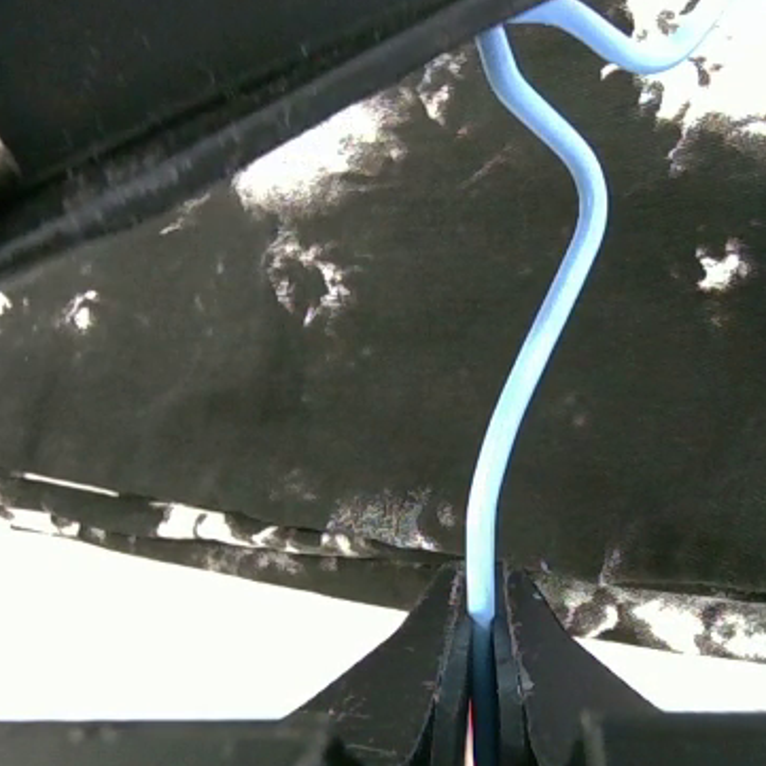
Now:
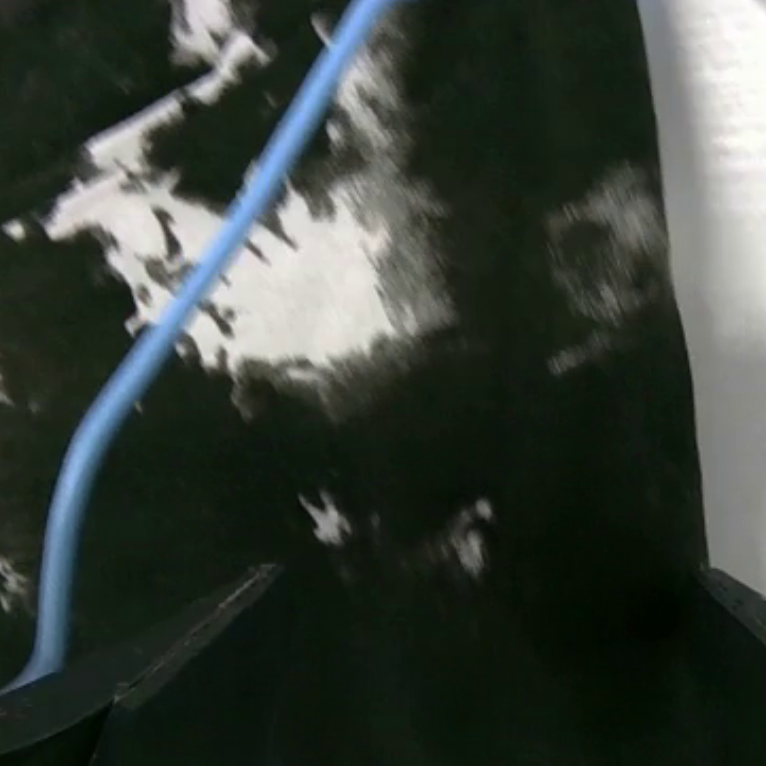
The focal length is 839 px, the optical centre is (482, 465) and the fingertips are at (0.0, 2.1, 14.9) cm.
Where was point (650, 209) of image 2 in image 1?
out of view
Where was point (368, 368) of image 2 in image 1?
out of view
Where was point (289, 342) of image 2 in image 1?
out of view
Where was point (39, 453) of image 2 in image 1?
[440, 173]
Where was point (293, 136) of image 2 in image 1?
out of view
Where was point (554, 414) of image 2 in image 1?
out of view
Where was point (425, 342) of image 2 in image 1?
out of view
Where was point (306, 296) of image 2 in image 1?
out of view
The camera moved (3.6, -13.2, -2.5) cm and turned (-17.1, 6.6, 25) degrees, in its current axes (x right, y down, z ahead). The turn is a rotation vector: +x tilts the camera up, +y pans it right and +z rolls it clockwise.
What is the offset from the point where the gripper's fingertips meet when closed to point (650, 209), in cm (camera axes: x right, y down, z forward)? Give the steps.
In image 1: out of view, so can't triangulate
Estimated depth ~ 14.4 cm
Right of the camera = (x - centre x) * depth / focal length = (650 - 482) * 14.4 / 839 = 2.9 cm
Down from the camera = (y - centre y) * depth / focal length = (209 - 465) * 14.4 / 839 = -4.4 cm
From the fingertips = (right, down, depth) - fingertips = (2.9, -4.4, 14.4) - (0.0, 2.1, 14.9) = (2.9, -6.5, -0.5) cm
Between the fingers? no
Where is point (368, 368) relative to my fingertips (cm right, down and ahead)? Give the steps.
In image 1: out of view, so can't triangulate
Estimated depth ~ 18.3 cm
Right of the camera = (x - centre x) * depth / focal length = (368 - 482) * 18.3 / 839 = -2.5 cm
Down from the camera = (y - centre y) * depth / focal length = (368 - 465) * 18.3 / 839 = -2.1 cm
From the fingertips = (right, down, depth) - fingertips = (-2.5, -2.1, 18.3) - (0.0, 2.1, 14.9) = (-2.5, -4.2, 3.4) cm
Between the fingers? no
